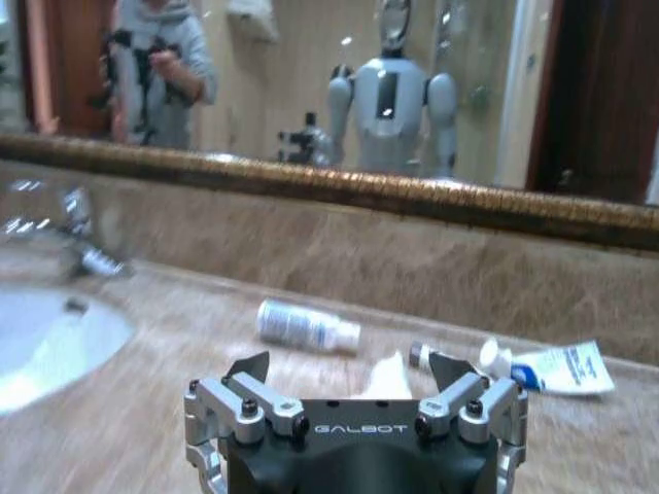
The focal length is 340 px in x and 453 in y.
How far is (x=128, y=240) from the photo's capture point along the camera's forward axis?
26.33 inches

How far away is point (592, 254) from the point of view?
19.54 inches

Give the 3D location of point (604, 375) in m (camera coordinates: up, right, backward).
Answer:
(-0.112, 0.337, -0.410)

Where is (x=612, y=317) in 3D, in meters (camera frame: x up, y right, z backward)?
(-0.072, 0.423, -0.501)

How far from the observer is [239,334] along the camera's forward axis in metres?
0.47

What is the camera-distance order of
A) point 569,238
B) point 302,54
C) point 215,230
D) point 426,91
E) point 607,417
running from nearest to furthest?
point 607,417
point 569,238
point 215,230
point 426,91
point 302,54

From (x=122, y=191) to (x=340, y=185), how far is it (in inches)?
17.27

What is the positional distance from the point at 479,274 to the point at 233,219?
43.1 centimetres

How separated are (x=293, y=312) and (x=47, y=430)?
260 millimetres

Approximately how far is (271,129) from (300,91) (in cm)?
24.6

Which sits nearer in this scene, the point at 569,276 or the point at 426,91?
the point at 569,276

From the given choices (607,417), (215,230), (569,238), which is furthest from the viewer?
(215,230)

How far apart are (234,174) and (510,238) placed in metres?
0.46

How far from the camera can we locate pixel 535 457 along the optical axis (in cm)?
31.9

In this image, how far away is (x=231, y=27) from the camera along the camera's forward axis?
6.651 ft

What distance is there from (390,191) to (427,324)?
0.578 feet

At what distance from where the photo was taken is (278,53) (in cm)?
202.1

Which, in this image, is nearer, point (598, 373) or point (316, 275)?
point (598, 373)

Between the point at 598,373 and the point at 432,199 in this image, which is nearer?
the point at 598,373

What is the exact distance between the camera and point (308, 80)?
1987 millimetres

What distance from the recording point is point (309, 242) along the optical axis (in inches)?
23.19

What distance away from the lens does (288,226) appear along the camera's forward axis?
0.59 meters

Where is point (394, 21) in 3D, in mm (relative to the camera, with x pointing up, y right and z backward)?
(633, 227, -1206)
